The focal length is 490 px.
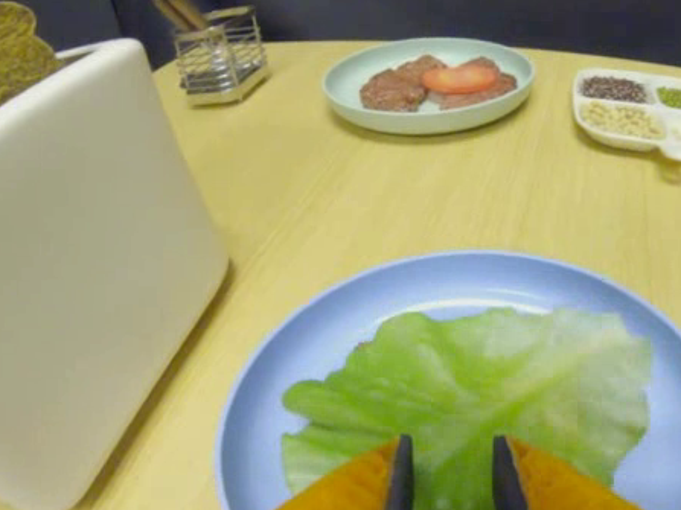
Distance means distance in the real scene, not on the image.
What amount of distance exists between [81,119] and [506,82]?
0.379 meters

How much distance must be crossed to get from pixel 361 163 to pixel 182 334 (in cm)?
20.7

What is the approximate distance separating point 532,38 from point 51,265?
69.1 cm

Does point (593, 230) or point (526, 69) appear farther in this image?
point (526, 69)

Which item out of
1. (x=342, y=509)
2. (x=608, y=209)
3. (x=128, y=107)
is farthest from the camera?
(x=608, y=209)

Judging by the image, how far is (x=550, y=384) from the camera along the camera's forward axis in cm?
17.5

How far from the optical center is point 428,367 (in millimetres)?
196

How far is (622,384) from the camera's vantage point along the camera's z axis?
0.555 feet

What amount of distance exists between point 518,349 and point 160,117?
203mm

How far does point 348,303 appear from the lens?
0.242m

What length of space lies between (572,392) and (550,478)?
0.068 meters

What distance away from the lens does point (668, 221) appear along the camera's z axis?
0.275 m

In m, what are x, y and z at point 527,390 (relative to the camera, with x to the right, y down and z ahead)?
(0.070, 0.062, 0.175)

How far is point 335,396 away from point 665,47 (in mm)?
695

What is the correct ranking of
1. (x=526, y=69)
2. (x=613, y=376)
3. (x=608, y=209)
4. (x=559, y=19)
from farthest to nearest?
(x=559, y=19) → (x=526, y=69) → (x=608, y=209) → (x=613, y=376)

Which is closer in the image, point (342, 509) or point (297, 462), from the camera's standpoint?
point (342, 509)

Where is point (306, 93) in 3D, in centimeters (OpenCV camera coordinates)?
(-4.3, -19.7, 50.6)

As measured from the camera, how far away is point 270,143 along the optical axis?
42.8cm

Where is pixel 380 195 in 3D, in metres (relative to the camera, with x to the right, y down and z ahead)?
(0.027, -0.048, 0.344)

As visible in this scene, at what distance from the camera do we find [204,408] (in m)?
0.236

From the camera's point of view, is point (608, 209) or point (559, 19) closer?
point (608, 209)

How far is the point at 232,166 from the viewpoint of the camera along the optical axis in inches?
16.11

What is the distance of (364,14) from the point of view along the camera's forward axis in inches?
26.99
